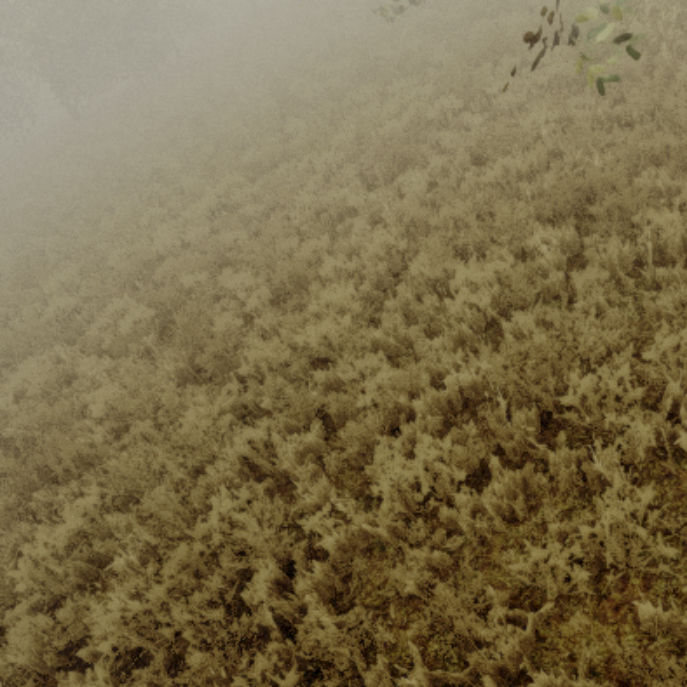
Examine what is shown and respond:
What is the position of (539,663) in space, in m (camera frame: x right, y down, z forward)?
(1.21, 1.96, 3.33)

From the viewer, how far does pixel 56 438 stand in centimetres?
683

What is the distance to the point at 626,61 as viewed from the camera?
7.56 metres

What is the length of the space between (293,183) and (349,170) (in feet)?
4.03

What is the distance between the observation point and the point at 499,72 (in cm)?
975

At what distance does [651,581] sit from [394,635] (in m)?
1.74

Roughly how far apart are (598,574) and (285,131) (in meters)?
11.7

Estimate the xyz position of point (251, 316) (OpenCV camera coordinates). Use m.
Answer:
(-1.30, -0.39, 8.20)

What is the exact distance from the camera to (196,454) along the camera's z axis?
231 inches

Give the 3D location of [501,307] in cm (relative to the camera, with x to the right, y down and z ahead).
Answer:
(169, -38, 583)

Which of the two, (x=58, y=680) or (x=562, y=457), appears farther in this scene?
(x=58, y=680)

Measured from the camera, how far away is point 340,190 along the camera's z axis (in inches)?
362

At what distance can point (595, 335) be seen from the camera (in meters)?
4.67

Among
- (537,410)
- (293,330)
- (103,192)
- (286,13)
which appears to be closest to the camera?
(537,410)

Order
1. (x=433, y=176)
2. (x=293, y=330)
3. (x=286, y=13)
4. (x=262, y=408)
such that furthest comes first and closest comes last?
(x=286, y=13) > (x=433, y=176) > (x=293, y=330) > (x=262, y=408)

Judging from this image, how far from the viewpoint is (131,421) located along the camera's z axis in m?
6.67

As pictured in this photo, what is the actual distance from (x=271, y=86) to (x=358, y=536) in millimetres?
15514

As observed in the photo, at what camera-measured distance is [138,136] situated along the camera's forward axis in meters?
20.4

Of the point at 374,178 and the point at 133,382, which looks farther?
the point at 374,178

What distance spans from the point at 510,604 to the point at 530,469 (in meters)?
0.94

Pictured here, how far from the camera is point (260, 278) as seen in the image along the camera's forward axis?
851cm

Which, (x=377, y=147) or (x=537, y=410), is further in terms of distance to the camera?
(x=377, y=147)

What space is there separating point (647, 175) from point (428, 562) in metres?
4.89
